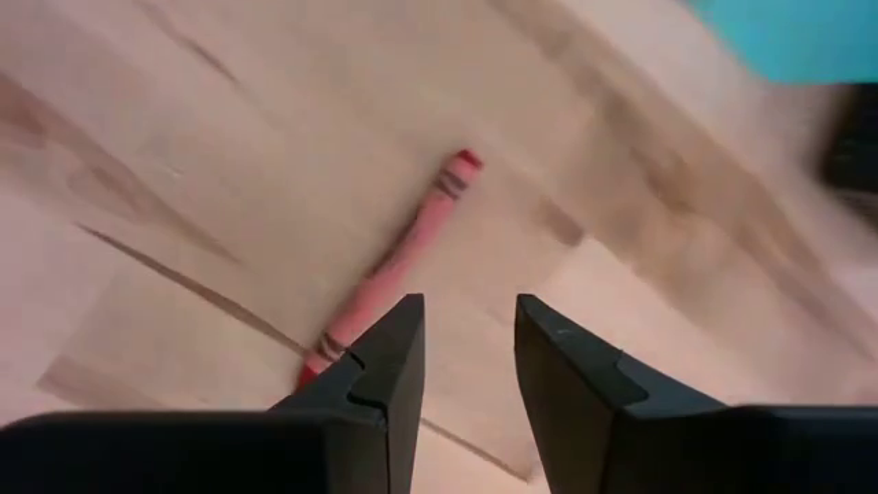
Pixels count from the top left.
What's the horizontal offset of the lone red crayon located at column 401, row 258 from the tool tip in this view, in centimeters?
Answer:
Looks like 2.1 centimeters left.
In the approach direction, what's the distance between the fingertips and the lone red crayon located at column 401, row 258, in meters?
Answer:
Roughly 0.035 meters ahead of the tips.
